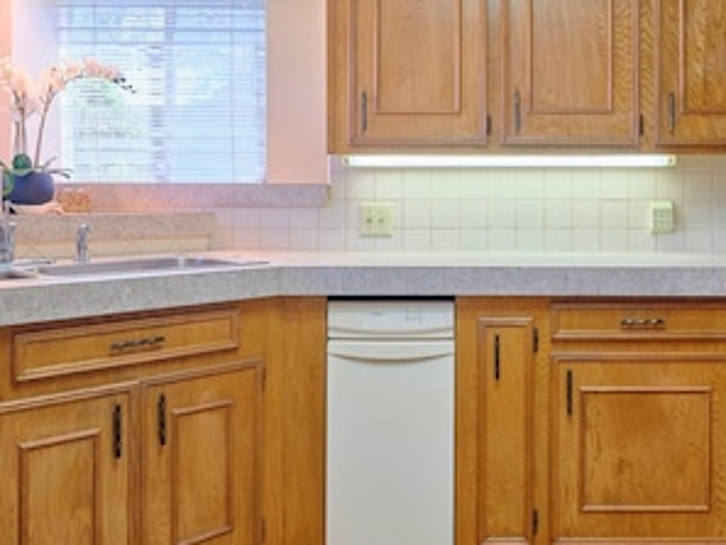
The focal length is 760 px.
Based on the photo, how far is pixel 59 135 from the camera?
3.15 meters

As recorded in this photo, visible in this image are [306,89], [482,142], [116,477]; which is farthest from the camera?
[306,89]

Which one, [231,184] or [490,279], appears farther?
[231,184]

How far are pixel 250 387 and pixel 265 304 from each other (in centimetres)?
24

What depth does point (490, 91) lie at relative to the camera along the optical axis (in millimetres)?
2486

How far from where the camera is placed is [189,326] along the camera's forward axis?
7.17 feet

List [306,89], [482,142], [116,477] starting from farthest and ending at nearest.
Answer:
[306,89], [482,142], [116,477]

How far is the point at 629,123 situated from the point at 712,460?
1.10 metres

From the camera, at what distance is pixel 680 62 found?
7.77 ft

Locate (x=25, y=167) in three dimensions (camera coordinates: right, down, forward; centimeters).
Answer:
(-103, -34, 256)

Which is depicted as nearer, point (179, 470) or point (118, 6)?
point (179, 470)

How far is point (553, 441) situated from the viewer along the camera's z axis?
2.25m

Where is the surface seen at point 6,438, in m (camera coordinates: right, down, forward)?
(-0.79, 0.37, 1.93)

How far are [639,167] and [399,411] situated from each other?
4.23 ft

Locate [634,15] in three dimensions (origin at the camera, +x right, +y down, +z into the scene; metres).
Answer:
(0.91, -0.86, 2.38)

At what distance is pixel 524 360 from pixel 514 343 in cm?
6

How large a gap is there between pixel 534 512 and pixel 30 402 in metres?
1.38

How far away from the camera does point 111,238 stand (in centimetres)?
286

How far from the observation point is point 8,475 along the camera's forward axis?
1935mm

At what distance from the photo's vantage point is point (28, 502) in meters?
1.96

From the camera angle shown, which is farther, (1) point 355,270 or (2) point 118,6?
(2) point 118,6

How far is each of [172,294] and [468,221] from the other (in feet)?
3.89

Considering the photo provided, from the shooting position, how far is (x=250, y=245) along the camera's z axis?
118 inches
